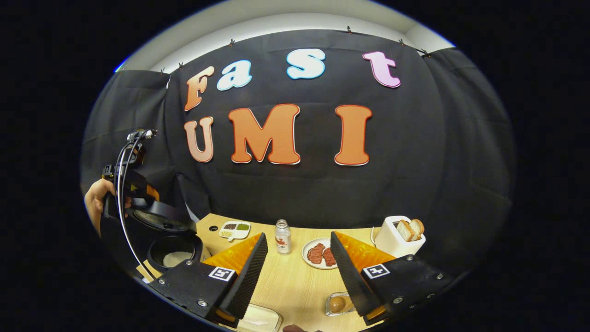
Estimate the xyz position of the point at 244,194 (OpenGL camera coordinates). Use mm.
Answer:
(-298, -168, -801)

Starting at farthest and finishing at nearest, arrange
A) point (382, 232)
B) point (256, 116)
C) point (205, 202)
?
point (205, 202) > point (256, 116) > point (382, 232)

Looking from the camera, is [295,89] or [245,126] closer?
[295,89]

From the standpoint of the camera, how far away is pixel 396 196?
0.642 metres

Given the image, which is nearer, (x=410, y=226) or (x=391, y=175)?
(x=410, y=226)

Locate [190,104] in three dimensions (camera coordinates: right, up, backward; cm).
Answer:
(-70.7, 48.8, -71.0)

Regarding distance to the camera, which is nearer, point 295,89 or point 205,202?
point 295,89

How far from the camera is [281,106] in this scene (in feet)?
2.053

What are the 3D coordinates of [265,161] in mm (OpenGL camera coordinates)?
(-149, 42, -717)

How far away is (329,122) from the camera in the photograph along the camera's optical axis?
24.34 inches

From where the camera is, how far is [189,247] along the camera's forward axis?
1.083 feet

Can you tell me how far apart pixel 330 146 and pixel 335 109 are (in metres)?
0.197

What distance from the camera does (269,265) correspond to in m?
0.456

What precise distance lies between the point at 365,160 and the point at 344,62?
0.571 m

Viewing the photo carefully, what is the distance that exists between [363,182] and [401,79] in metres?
0.682

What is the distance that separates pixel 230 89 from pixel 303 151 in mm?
562

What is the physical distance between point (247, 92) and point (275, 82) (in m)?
0.158

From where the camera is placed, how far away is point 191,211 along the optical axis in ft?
3.345

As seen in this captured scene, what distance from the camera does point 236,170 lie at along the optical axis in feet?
2.512

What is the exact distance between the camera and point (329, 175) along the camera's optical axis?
0.681m

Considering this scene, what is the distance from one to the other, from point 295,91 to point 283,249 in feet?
2.564

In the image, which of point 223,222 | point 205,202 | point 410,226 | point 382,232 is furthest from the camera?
point 205,202

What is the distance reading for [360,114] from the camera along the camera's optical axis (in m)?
0.582
